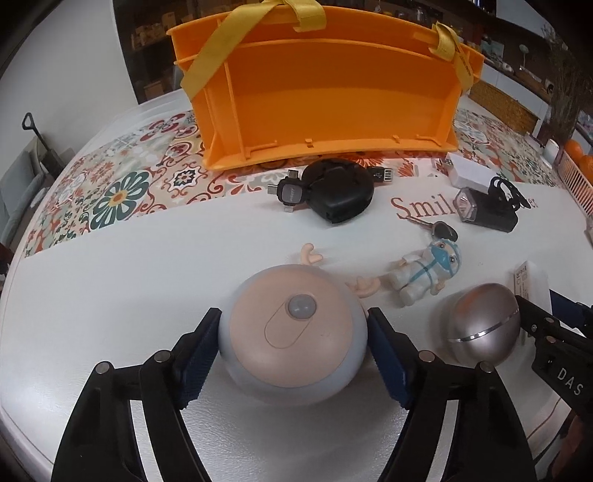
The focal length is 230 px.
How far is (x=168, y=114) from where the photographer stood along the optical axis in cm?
35.2

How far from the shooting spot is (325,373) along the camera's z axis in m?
0.08

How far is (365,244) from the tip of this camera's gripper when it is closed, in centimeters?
6.6

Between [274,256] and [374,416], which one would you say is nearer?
[374,416]

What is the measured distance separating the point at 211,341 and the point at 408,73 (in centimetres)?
24.9

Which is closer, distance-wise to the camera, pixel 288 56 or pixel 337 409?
pixel 337 409

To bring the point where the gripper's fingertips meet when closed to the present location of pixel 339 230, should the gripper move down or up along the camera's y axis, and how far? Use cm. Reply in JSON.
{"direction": "up", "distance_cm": 5.0}

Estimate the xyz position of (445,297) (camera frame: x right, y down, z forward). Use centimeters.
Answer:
(9.9, 3.0, 12.4)

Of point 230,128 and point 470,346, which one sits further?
point 230,128

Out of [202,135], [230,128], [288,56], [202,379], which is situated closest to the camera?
[202,379]

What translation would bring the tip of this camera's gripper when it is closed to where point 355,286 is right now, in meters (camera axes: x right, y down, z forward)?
(0.037, -0.014, 0.001)

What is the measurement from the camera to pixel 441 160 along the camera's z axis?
21.2 cm

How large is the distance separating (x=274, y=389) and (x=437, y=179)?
0.756ft

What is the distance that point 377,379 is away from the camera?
101 millimetres

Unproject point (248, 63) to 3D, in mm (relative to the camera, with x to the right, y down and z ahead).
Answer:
(-33, -134, 119)

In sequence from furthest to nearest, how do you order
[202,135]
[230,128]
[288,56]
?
1. [202,135]
2. [230,128]
3. [288,56]

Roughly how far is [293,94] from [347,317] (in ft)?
0.55

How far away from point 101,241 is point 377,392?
256 mm

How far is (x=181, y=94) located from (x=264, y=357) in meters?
0.66

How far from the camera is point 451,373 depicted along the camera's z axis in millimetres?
61

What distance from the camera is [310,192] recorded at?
5.95 inches

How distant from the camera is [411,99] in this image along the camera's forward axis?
0.532 feet

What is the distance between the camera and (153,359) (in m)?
0.07

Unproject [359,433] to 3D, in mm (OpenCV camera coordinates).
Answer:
(33, 92, 85)

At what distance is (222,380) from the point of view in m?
0.10

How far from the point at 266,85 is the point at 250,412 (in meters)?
0.21

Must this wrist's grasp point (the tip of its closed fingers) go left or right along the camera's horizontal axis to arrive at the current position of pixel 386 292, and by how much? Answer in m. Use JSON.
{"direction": "right", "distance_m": 0.056}
